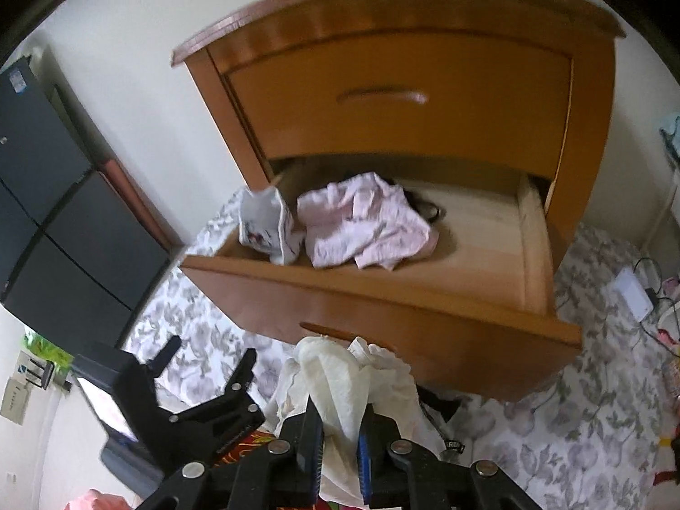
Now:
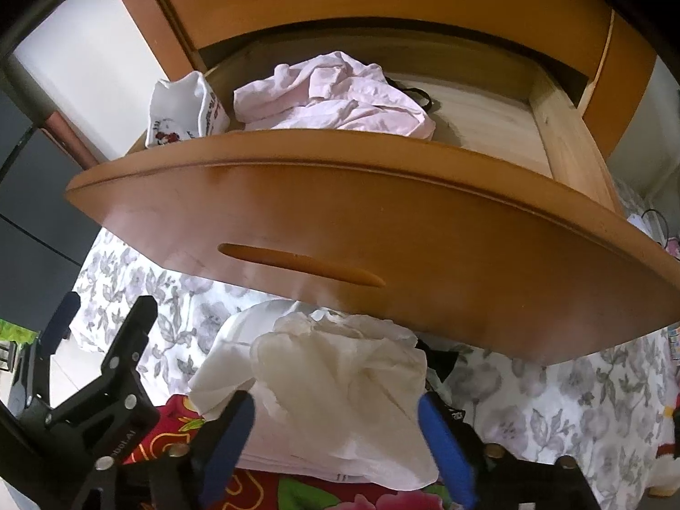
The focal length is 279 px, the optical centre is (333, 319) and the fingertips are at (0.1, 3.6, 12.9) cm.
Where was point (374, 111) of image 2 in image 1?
[397, 230]
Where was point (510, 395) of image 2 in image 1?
[502, 433]
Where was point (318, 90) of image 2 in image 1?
[359, 211]
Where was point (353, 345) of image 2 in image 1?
[364, 372]
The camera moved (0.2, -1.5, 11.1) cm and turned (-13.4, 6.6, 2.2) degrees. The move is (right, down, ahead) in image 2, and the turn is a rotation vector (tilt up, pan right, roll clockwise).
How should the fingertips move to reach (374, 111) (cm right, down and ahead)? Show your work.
In image 1: (397, 230)
Lens distortion: too large to triangulate
Depth by eye ≈ 16.5 cm
Right of the camera ≈ 3.1 cm
Down from the camera ≈ -15.6 cm
From the fingertips = (right, down, depth) − fingertips = (3.1, -15.6, 16.5) − (0.1, 3.6, 12.9) = (3.0, -19.2, 3.6) cm
Would the fingertips close on that exact spot? no
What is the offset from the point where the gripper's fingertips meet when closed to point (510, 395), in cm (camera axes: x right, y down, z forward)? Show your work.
In image 1: (502, 433)
Lens distortion: too large to triangulate
Depth by eye ≈ 27.2 cm
Right of the camera ≈ 20.9 cm
Down from the camera ≈ 9.0 cm
From the fingertips = (right, down, depth) − fingertips = (20.9, 9.0, 27.2) − (0.1, 3.6, 12.9) = (20.8, 5.4, 14.3) cm
Would the fingertips close on that exact spot? no
